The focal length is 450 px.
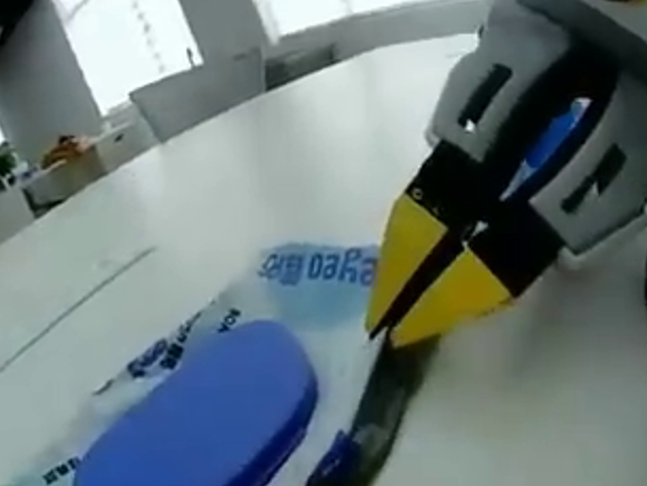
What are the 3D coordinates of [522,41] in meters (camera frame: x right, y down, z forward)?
(0.066, -0.068, 0.127)

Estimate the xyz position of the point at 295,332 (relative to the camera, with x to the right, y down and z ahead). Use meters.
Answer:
(-0.012, 0.038, 0.188)

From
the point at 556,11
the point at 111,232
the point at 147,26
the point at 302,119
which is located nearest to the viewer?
the point at 556,11

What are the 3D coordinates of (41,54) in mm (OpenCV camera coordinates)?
(-3116, -2288, 4085)

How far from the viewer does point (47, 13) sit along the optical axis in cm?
366.5

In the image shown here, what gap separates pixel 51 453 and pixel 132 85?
416.2 cm

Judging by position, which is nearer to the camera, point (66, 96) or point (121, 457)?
point (121, 457)

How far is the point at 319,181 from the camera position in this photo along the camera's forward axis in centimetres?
38.9

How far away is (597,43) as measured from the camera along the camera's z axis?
109mm

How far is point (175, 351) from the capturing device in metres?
0.205

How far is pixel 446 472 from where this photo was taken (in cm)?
12.0

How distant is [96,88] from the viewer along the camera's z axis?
3.997 metres

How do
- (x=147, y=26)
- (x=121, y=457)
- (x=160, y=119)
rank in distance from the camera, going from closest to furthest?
(x=121, y=457) < (x=160, y=119) < (x=147, y=26)

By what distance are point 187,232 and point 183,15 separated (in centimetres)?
306.9

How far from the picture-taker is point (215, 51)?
2.886 m

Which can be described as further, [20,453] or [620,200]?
[20,453]

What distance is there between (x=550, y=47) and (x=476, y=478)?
135 mm

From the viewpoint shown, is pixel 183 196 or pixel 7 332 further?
pixel 183 196

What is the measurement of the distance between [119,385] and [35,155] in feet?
21.679

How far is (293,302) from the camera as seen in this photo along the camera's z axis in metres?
0.203

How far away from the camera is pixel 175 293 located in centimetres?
28.0

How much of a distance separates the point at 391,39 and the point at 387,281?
241.8cm

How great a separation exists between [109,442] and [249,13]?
2905mm
